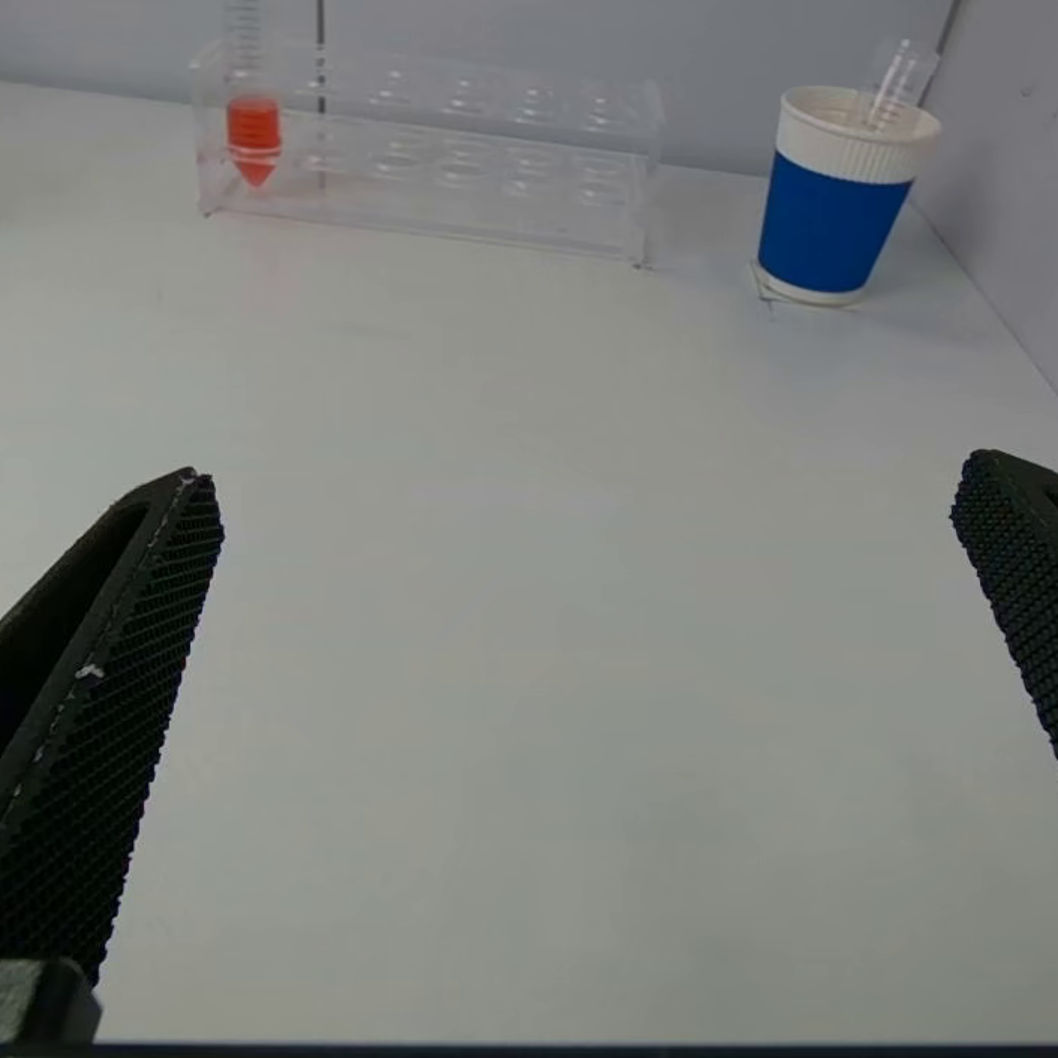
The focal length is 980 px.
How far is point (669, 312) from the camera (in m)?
0.481
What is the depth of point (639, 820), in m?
0.249
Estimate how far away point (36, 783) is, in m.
0.077
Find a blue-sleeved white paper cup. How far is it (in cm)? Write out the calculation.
Pixel: (847, 168)
Endpoints: (831, 303), (859, 127)
Span in the image = sqrt((859 - 831)^2 + (303 - 127)^2) = 178 px
Real span ≈ 8.7 cm
Depth = focal length * real span / span in the image = 980 * 8.7 / 178 = 47.9 cm
